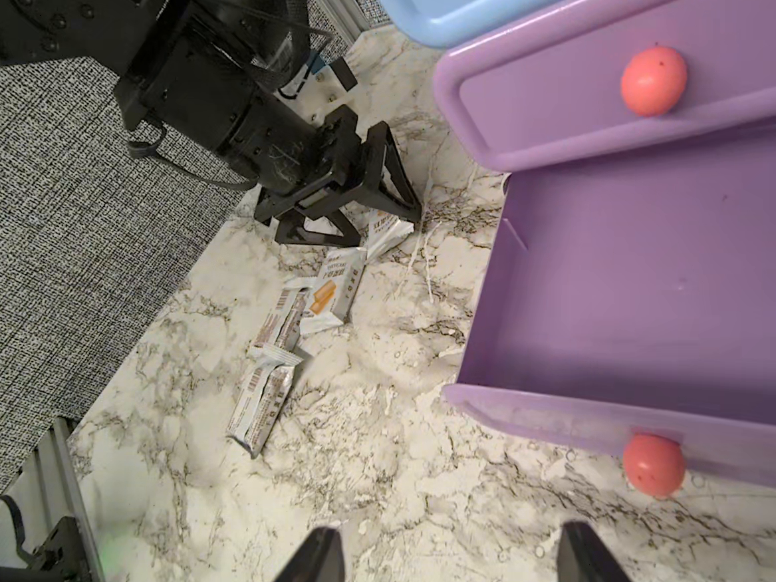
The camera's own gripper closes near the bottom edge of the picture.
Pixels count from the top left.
- sideways move needed to align with the pink round knob at pixel (653, 85) in centimeters?
= 7.6 to the right
- For alignment with the bottom purple drawer at pixel (733, 287), what lateral step should the arm take in centimeters?
= 14.5 to the right
- How far forward, along the gripper's axis, is the bottom purple drawer at pixel (733, 287) from the tips of the jaws in centimeters?
= 14.7
- What forward distance along the tool axis separates the fingertips from the pink round knob at pixel (653, 85) in centimeters?
= 12.1
